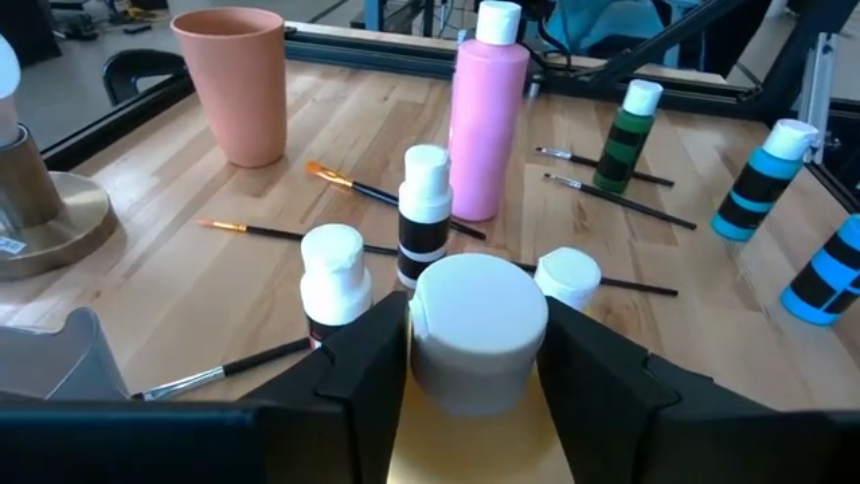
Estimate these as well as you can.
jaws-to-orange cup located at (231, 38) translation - 162 mm to the left, 91 mm up, 261 mm forward
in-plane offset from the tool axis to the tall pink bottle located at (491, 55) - 27 mm to the right, 75 mm up
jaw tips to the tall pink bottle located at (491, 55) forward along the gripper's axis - 212 mm
